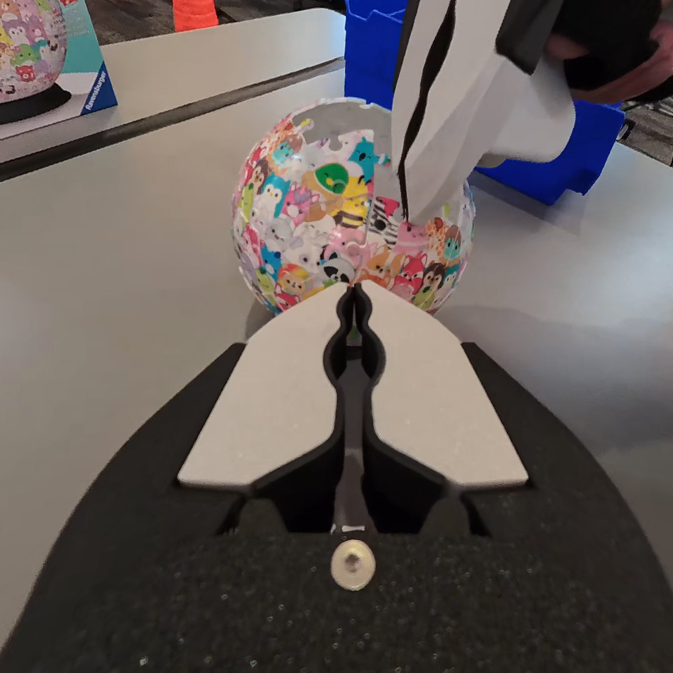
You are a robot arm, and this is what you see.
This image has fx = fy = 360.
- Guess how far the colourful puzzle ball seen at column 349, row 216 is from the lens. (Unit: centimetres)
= 13.8
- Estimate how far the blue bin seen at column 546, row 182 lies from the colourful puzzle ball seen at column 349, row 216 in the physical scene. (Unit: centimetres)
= 31.3
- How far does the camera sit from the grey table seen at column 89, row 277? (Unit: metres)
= 0.245
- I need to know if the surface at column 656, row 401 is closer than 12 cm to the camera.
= no
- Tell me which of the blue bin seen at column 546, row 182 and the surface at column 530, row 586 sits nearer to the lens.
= surface at column 530, row 586
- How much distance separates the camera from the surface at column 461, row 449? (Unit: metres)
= 0.069
